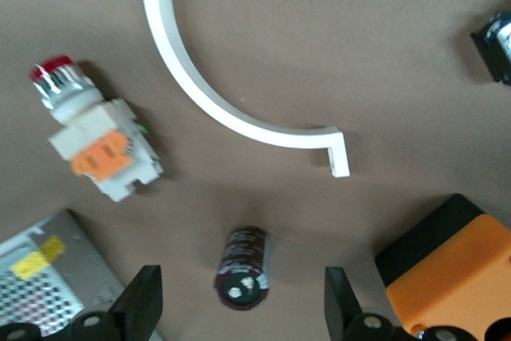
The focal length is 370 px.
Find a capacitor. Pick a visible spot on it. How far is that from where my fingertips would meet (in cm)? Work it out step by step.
Where the fingertips would meet: at (242, 295), depth ≈ 16.4 cm
Capacitor: at (244, 267), depth ≈ 19.2 cm
Ahead = object depth - fingertip depth = 19.2 - 16.4 = 2.8 cm
Right of the fingertips ≈ 0.0 cm
Down from the fingertips ≈ -0.4 cm
Total distance = sqrt(ahead^2 + right^2 + down^2) = sqrt(2.8^2 + 0.0^2 + (-0.4)^2) = 2.8 cm
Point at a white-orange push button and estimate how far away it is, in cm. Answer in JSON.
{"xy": [104, 140], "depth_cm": 19.3}
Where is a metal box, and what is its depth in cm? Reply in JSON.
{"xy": [14, 285], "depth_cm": 20.9}
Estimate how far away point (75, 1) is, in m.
0.202
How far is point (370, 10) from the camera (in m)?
0.197
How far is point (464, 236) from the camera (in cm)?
19.3
